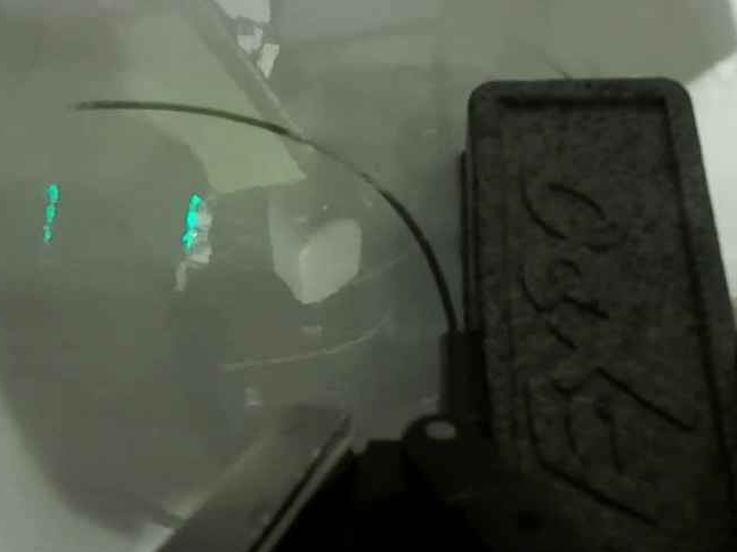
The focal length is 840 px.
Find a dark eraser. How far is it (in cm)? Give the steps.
Position in the image: (599, 266)
Edge pixels: (480, 348), (731, 302)
Span in pixels = √((731 − 480)² + (348 − 302)²) = 255 px
Physical span ≈ 4.9 cm
Distance from the camera = focal length × physical span / span in pixels = 840 × 4.9 / 255 = 16.1 cm
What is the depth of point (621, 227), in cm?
16.8
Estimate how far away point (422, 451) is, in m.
0.12
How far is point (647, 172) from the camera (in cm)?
17.4
